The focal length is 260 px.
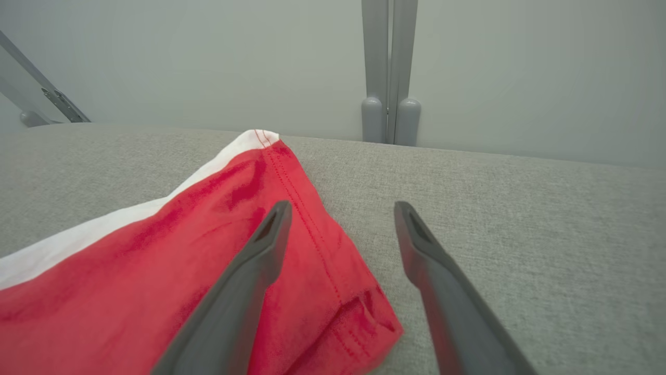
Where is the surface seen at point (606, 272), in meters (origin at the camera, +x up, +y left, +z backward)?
(-0.049, -0.158, -0.140)

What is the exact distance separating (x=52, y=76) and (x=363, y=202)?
35.88 inches

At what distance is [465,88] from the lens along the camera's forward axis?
1.316ft

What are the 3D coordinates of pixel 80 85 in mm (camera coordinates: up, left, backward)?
(260, 638, -622)

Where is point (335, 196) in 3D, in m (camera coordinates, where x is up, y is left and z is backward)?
(-0.007, -0.003, -0.201)

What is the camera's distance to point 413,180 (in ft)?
0.681

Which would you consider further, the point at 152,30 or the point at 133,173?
the point at 152,30

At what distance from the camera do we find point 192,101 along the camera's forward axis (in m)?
0.574

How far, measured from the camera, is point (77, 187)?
242mm

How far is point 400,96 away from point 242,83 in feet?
0.990

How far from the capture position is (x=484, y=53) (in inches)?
14.00

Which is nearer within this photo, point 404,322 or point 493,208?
point 404,322

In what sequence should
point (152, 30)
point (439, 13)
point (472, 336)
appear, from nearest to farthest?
1. point (472, 336)
2. point (439, 13)
3. point (152, 30)

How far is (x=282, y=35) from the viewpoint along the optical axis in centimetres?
41.0

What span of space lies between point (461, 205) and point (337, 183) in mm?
94

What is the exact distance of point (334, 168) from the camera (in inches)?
8.87

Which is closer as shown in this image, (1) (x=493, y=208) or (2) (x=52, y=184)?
(1) (x=493, y=208)

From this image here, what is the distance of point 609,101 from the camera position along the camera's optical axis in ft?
1.164

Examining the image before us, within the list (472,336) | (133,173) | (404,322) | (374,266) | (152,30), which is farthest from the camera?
(152,30)

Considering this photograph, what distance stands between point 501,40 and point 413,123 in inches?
6.89

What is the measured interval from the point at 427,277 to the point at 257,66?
19.31 inches

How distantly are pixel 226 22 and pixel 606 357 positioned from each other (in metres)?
0.555

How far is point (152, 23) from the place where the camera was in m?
0.447
